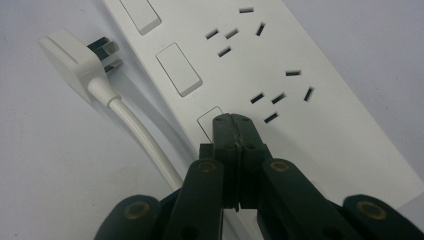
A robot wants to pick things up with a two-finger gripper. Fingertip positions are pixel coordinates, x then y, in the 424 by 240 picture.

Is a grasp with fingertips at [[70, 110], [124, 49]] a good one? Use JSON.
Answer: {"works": true}

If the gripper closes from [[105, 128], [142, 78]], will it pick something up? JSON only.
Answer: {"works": true}

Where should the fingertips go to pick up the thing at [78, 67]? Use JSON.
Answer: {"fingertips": [[111, 129], [145, 87]]}

